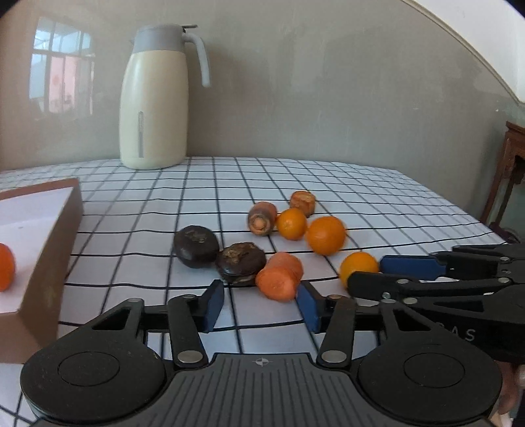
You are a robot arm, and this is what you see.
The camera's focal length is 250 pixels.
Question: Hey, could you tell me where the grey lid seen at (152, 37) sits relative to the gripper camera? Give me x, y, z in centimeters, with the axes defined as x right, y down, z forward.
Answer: (-18.5, -31.6, 28.8)

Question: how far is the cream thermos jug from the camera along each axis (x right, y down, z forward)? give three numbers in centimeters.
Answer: (-17.9, -21.1, 33.7)

